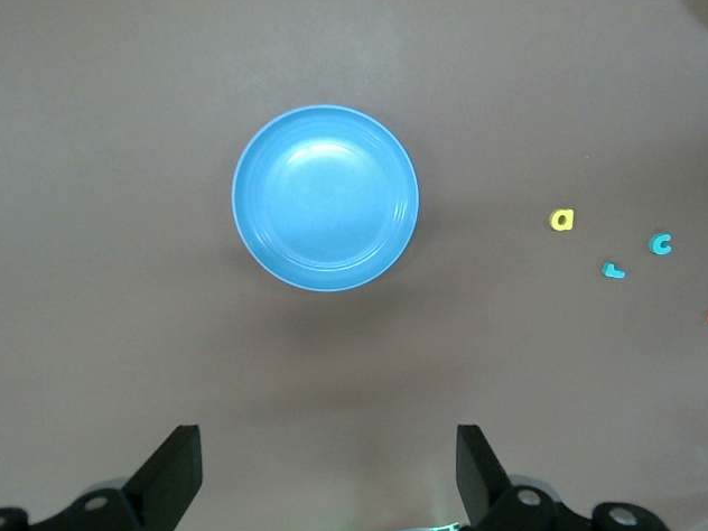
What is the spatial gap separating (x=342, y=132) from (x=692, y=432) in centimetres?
62.4

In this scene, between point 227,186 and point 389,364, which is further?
point 389,364

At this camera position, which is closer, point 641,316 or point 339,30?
point 339,30

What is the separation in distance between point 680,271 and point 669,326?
0.073 m

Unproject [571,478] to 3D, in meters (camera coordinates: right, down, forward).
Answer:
(0.309, 0.302, 0.604)

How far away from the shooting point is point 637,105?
46.9 cm

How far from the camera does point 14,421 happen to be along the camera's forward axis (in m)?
0.541

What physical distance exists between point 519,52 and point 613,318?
340 mm

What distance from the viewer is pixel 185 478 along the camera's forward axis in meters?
0.136

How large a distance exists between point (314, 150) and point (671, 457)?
64.5cm

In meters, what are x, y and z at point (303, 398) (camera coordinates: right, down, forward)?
(-0.065, 0.169, 0.550)

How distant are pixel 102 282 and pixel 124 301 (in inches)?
1.27

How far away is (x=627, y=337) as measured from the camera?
54.7cm

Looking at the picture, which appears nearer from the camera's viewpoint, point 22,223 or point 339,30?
point 339,30

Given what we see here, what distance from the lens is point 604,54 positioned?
0.453 meters

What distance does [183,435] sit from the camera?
139mm

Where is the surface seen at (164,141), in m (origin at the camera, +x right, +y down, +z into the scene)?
(-0.200, -0.130, 0.458)

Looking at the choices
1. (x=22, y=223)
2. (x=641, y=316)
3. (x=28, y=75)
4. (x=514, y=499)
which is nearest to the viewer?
(x=514, y=499)

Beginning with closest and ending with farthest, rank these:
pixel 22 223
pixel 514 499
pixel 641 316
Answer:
pixel 514 499 → pixel 22 223 → pixel 641 316

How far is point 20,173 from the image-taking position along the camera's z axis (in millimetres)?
460

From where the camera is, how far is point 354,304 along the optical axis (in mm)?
517

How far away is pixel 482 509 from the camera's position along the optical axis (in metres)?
0.117

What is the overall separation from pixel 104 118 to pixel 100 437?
1.289ft
